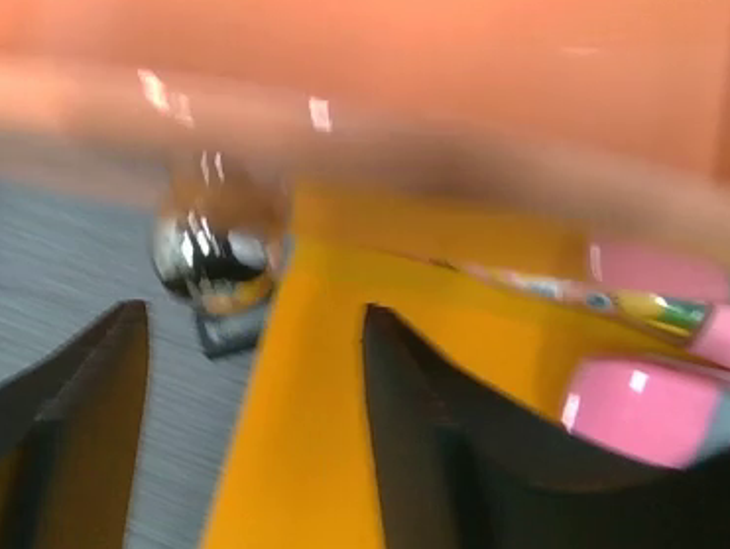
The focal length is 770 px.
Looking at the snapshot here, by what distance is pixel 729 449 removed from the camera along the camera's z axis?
1.51 inches

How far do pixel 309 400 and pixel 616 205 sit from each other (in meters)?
0.21

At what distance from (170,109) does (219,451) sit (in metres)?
0.26

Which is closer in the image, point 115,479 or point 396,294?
point 115,479

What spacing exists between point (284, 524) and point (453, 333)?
9.6cm

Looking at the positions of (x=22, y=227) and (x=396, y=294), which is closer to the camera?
(x=396, y=294)

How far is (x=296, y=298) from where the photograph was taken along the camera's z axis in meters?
0.31

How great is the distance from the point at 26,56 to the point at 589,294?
0.666 feet

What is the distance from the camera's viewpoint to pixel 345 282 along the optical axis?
0.31 meters

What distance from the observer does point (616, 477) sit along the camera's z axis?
2.82 inches

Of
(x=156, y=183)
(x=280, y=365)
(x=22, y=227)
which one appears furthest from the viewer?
(x=22, y=227)

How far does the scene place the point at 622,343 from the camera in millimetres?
300

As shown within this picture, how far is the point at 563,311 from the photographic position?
306mm

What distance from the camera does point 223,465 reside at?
1.128 feet

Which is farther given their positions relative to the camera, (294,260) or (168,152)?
(294,260)

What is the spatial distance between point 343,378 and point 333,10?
0.558 feet

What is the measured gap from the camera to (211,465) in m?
0.34

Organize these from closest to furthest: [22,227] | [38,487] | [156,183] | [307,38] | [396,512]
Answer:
[38,487] → [396,512] → [156,183] → [307,38] → [22,227]

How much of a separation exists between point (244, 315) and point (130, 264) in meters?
0.07

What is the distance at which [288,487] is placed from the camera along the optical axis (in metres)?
0.29

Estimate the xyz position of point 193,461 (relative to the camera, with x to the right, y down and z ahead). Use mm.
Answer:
(-78, 84, 346)

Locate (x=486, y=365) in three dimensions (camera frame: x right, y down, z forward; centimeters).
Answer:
(4.5, 3.4, 30.1)

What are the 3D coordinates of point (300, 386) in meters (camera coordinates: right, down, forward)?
(-0.026, 0.043, 0.299)
